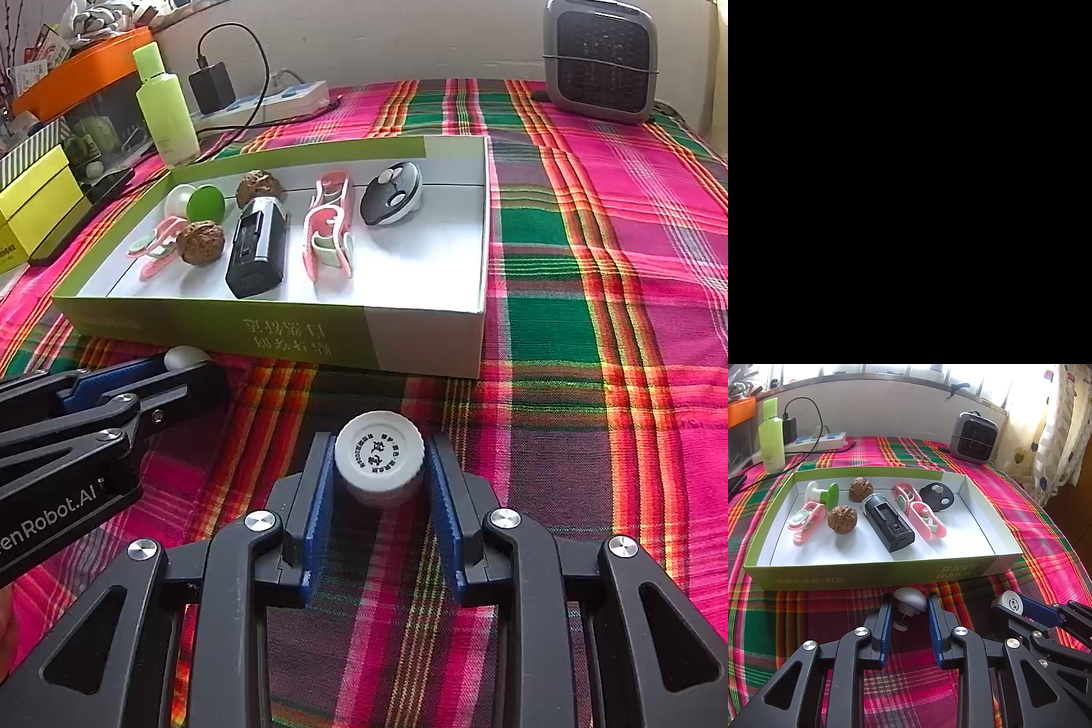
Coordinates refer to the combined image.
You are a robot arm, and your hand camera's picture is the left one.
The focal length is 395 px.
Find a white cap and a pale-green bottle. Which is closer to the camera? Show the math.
White cap: pixel (378, 452), depth ≈ 11.2 cm
Pale-green bottle: pixel (166, 110), depth ≈ 32.4 cm
Depths: 11.2 < 32.4
Closer: white cap
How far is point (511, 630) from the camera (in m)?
0.05
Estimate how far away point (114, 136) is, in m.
0.48
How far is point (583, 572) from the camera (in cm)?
6.4
